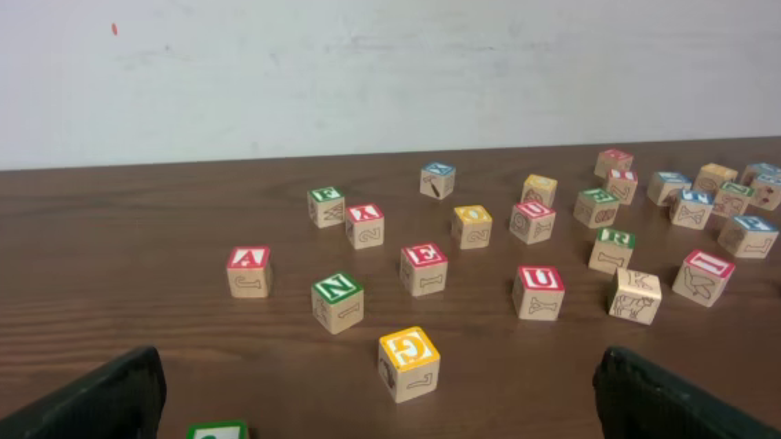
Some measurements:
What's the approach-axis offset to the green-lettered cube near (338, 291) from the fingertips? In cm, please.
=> about 20.1 centimetres
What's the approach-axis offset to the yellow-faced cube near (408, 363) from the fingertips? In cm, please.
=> about 13.4 centimetres
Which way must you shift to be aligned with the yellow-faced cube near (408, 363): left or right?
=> right
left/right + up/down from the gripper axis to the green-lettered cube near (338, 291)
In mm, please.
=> left by 28 millimetres, then down by 125 millimetres
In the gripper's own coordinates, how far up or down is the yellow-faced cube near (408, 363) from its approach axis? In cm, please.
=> down by 13.1 centimetres
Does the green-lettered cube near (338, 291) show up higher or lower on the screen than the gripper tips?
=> higher
